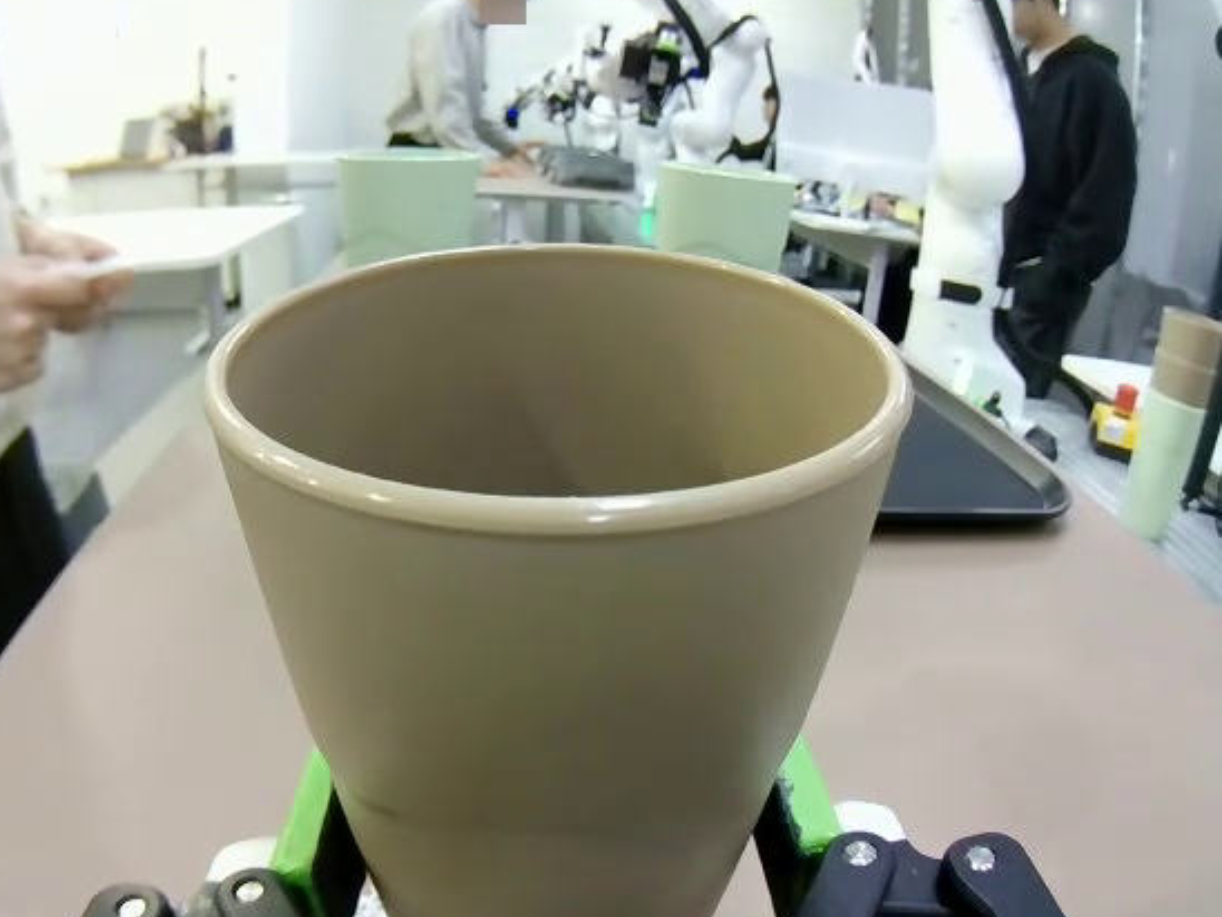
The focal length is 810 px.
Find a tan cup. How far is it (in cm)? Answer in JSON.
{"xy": [576, 460], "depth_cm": 13.4}
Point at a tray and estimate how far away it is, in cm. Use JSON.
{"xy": [966, 476], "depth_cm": 45.6}
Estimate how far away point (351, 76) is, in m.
4.344
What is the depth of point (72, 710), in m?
0.251
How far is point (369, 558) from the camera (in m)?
0.067
